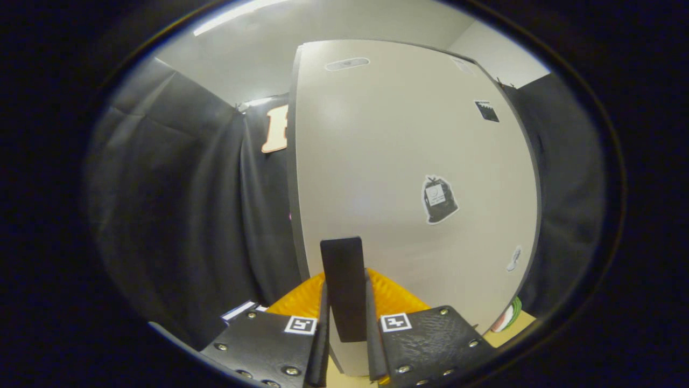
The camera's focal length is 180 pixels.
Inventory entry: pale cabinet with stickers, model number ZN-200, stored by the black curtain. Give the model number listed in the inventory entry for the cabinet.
ZN-200
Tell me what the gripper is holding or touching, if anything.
The gripper is holding a dark, flat, rectangular object between its fingers.
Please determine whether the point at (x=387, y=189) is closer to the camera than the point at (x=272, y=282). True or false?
true
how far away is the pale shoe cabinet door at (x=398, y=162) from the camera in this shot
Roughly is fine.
15 cm
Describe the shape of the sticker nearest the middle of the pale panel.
It is shaped like a bag or sack gathered at the top.
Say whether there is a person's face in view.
No, there is no person's face in view.
